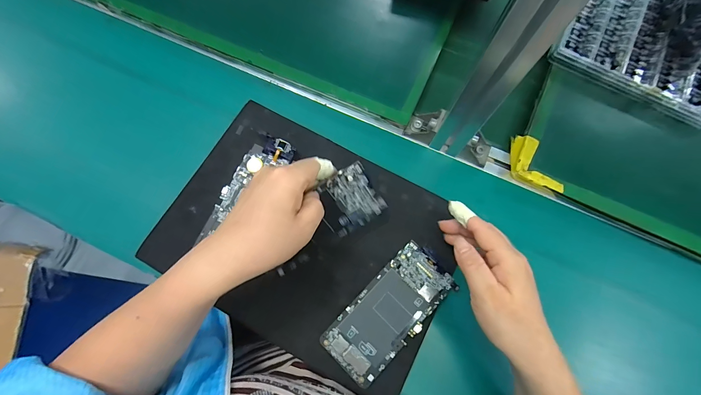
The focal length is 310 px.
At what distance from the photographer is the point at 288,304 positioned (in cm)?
36.0

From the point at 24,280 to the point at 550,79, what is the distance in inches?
33.94

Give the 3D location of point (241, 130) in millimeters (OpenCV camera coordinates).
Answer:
(-147, -91, 418)

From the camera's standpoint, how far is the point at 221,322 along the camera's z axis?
1.388ft

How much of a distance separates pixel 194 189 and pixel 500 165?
408 mm

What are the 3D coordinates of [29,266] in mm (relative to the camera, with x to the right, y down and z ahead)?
(-528, 114, 512)

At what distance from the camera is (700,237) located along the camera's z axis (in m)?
0.388

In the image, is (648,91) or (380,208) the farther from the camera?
(648,91)

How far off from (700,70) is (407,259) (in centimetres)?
48.4

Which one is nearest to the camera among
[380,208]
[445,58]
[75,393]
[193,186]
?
[75,393]

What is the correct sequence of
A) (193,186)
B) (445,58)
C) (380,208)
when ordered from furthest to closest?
(445,58) > (193,186) > (380,208)

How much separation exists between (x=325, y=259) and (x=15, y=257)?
21.24 inches

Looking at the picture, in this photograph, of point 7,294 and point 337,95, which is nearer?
point 337,95

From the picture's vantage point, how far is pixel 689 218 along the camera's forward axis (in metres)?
0.400

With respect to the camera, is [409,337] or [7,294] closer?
[409,337]

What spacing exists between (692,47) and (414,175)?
1.584 ft

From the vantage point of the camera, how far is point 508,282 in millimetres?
260

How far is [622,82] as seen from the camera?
43.0 cm

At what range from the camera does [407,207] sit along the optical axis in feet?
1.309

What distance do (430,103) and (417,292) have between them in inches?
10.36

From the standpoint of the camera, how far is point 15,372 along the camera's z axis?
9.71 inches

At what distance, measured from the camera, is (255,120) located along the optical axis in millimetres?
424

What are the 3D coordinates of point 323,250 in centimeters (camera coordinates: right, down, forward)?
(-3.3, 6.4, 37.8)
